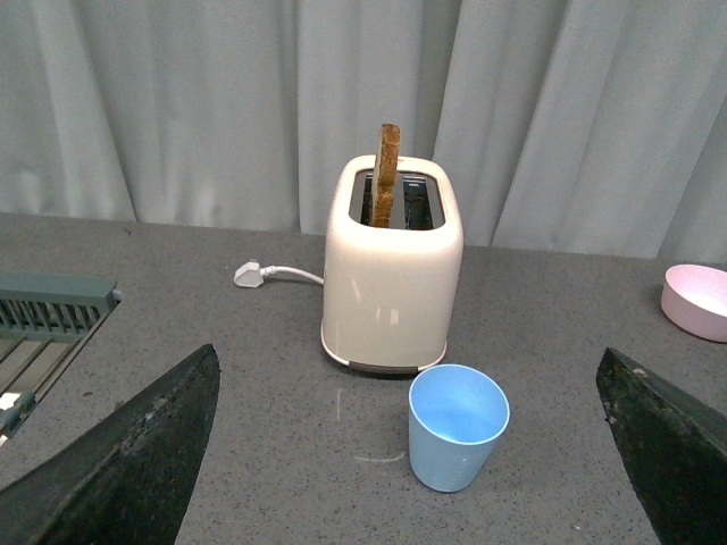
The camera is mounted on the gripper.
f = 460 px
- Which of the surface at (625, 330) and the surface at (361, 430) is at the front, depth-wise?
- the surface at (361, 430)
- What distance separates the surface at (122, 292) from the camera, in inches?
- roughly 23 inches
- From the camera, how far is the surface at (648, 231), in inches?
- roughly 27 inches
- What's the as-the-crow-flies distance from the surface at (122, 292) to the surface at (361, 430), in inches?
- roughly 15 inches
